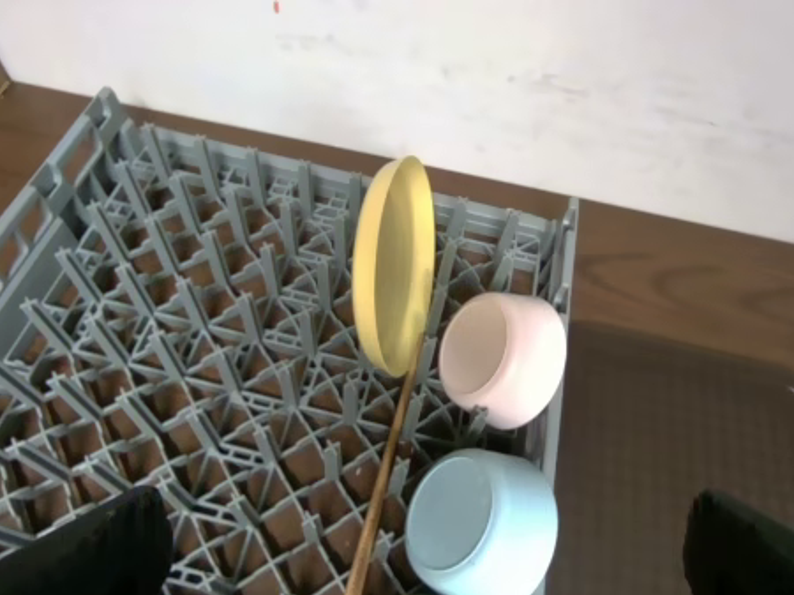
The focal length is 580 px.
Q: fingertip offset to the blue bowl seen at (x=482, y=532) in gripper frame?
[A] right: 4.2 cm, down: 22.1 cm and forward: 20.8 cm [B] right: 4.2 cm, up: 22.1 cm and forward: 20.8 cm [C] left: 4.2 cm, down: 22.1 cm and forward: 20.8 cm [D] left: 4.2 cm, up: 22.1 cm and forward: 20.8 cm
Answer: [A]
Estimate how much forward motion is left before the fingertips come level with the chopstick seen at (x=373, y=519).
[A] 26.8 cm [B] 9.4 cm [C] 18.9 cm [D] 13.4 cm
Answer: [A]
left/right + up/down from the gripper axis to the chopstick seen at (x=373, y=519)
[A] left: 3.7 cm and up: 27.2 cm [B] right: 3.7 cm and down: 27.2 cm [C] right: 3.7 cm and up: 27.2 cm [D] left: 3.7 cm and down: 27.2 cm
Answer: [D]
